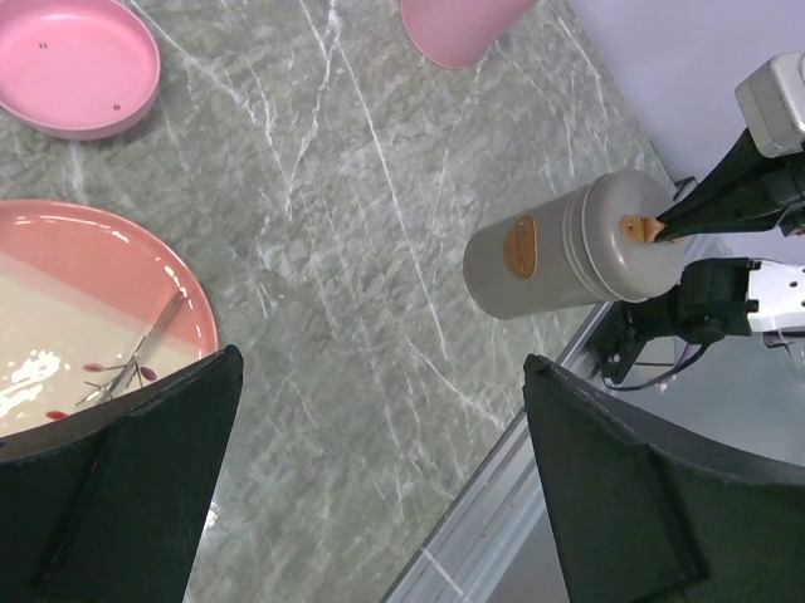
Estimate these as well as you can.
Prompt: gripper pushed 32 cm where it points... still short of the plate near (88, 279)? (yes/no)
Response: No.

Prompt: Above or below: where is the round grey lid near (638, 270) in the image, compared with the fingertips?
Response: Above.

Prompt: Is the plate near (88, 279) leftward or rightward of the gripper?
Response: left

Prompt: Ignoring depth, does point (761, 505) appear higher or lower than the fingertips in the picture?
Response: Lower.

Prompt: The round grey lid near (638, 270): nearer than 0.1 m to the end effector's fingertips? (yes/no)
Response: No.

